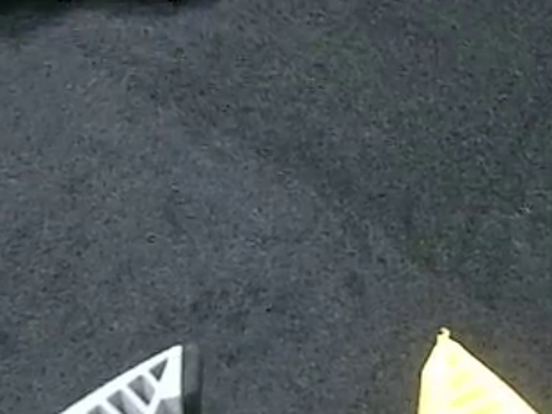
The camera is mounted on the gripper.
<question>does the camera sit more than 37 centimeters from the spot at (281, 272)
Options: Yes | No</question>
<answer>No</answer>
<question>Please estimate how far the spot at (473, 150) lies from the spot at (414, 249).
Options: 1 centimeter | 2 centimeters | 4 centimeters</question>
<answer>4 centimeters</answer>
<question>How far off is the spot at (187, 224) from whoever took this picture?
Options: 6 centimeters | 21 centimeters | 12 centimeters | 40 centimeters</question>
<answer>21 centimeters</answer>
